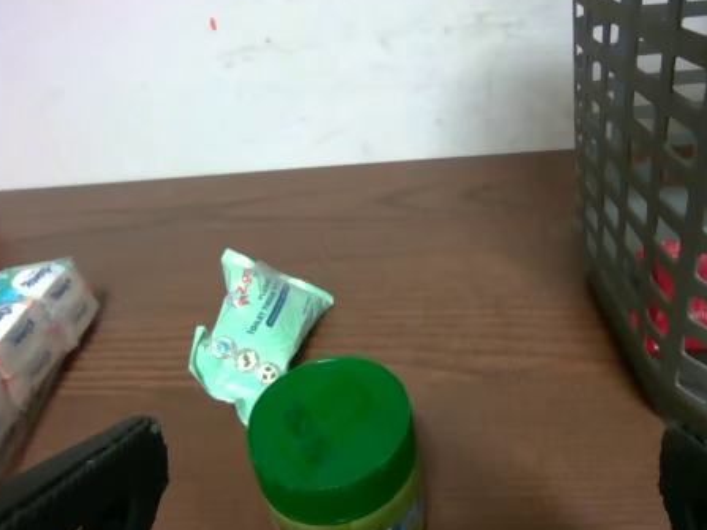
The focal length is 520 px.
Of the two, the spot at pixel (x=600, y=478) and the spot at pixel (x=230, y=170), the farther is the spot at pixel (x=230, y=170).
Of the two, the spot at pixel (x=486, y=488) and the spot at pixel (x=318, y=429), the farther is the spot at pixel (x=486, y=488).
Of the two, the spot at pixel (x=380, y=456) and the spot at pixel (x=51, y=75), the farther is the spot at pixel (x=51, y=75).
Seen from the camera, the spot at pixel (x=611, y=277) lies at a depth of 30 cm.
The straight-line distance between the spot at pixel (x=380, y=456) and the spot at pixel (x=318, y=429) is 3 cm.
